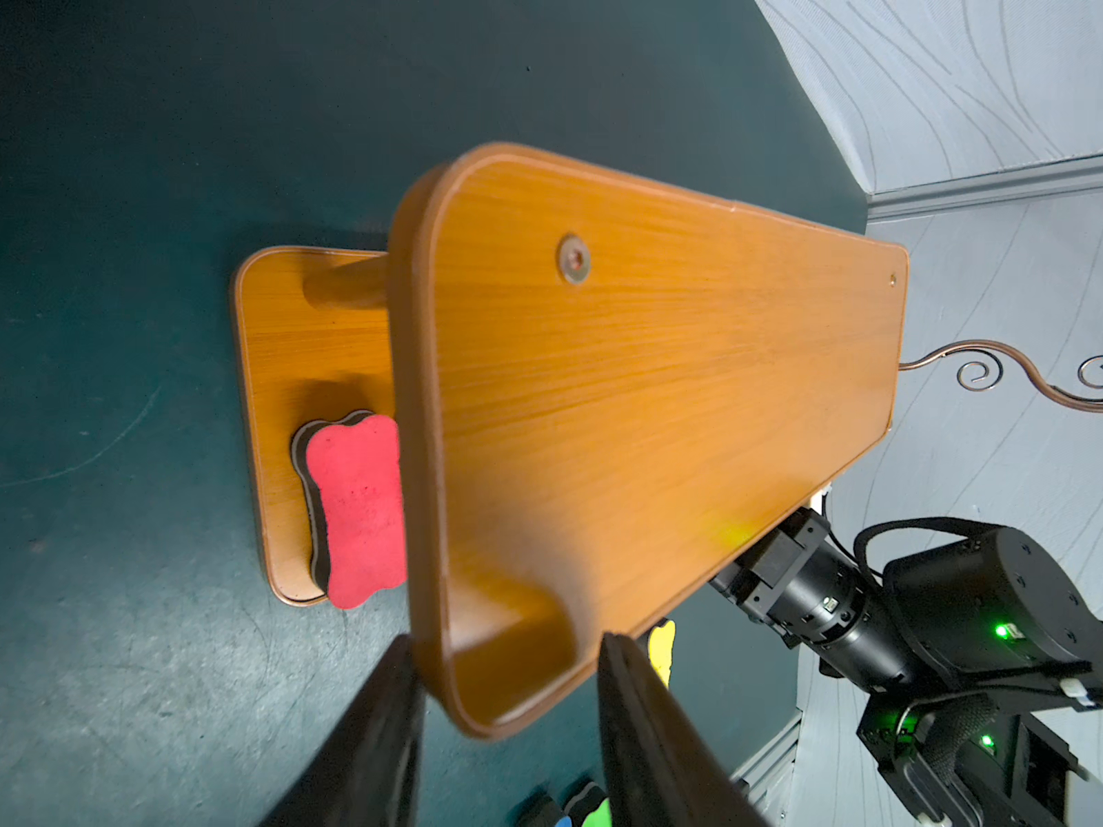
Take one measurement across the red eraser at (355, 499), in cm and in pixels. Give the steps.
Actual size ≈ 6.8 cm
Opposite edges: (349, 424), (365, 601)
Apparent size = √((365 − 349)² + (601 − 424)²) = 178 px
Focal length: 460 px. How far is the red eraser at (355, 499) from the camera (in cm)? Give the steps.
Depth = focal length × actual size ÷ apparent size = 460 × 6.8 ÷ 178 = 17.6 cm
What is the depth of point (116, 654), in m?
0.160
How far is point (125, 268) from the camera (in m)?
0.150
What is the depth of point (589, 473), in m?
0.089
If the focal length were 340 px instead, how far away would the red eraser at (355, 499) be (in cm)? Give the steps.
Depth = focal length × actual size ÷ apparent size = 340 × 6.8 ÷ 178 = 13.0 cm
